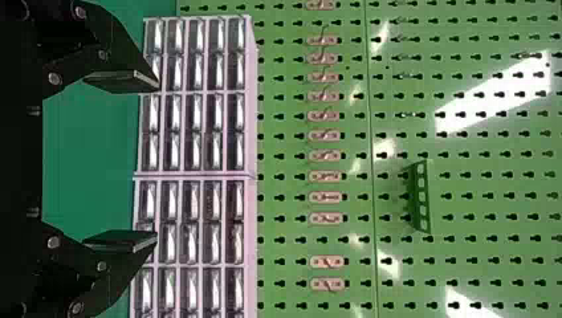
The depth of the point at (378, 298) is 654 millimeters.
The point at (294, 184) has a depth from the camera of 690 millimeters.
The point at (279, 194) sits 688 millimeters from the camera.
The distance between the lens and the point at (245, 172) is 546 millimeters.
The real-world distance between the point at (245, 172) and the point at (279, 194) is approximately 165 millimeters.
The camera is separated from the point at (239, 147) by 548 millimeters.
The point at (198, 219) appears at a camera distance of 534 millimeters.
Relative to the camera, the point at (166, 64) sits at a depth of 572 millimeters.
